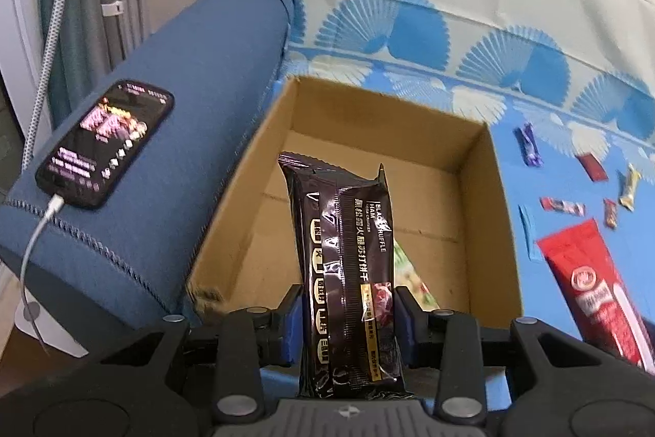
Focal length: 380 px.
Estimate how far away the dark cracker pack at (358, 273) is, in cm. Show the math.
Real span: about 3.5 cm
Opposite edges: (301, 278), (393, 270)
Span in pixels = sqrt((393 - 301)^2 + (278 - 270)^2) = 92 px
Distance = focal length * real span / span in pixels = 380 * 3.5 / 92 = 14.5 cm
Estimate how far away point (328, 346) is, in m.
0.131
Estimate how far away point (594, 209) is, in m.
0.606
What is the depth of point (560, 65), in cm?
70.3
